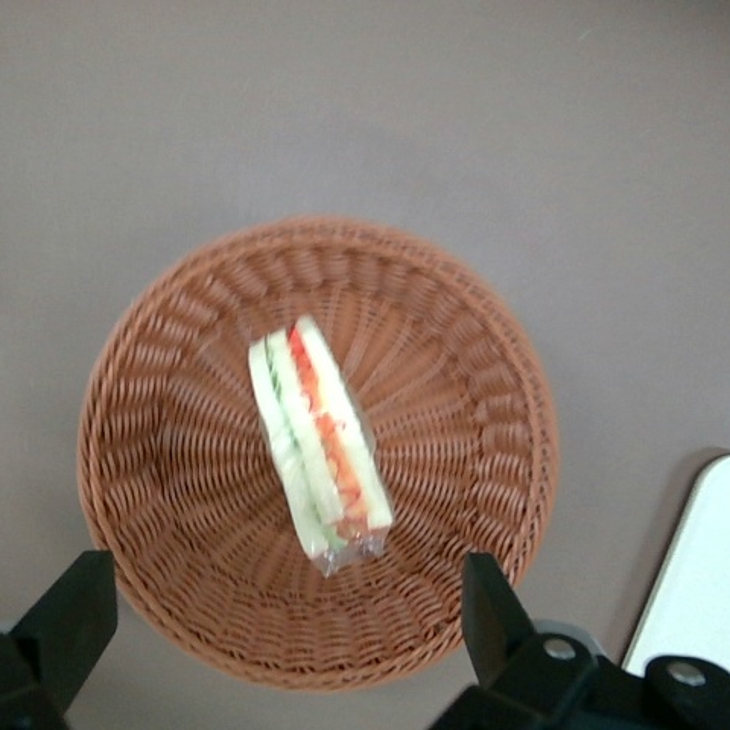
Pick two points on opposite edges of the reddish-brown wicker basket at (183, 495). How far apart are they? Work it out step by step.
Actual size ~ 29.1 cm
Edge pixels: (155, 627), (475, 277)
Size in pixels = sqrt((475 - 155)**2 + (627 - 277)**2) = 474 px
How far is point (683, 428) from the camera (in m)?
0.421
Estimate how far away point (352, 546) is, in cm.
28.6
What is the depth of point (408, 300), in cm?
38.5
